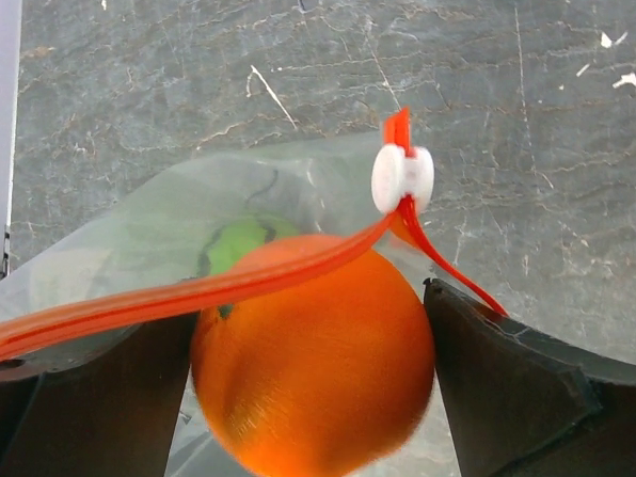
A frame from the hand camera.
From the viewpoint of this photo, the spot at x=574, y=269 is 25 centimeters away.
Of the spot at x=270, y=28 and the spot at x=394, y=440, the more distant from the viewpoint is the spot at x=270, y=28.
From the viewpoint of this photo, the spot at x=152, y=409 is 11 centimeters away.
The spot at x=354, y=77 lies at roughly 30 centimeters from the camera.
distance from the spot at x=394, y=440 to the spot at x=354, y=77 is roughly 25 centimeters
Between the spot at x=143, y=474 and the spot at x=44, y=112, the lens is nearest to the spot at x=143, y=474.
